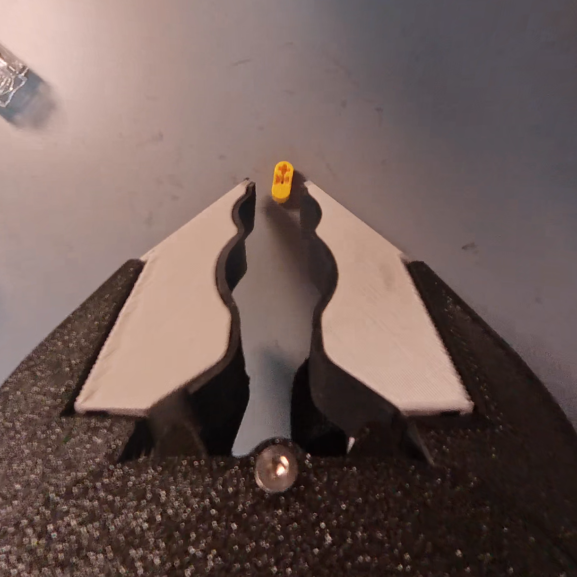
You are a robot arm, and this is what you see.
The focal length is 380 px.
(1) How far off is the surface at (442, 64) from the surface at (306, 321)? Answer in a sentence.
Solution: That's roughly 12.2 cm.
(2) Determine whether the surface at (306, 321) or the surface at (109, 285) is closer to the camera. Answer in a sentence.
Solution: It looks like the surface at (109, 285) is nearer.
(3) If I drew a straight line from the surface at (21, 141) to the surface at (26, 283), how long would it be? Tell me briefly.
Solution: Around 6.1 cm.
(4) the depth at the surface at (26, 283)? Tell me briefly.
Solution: Roughly 16.3 cm.
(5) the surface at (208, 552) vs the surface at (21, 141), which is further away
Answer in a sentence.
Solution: It would be the surface at (21, 141).
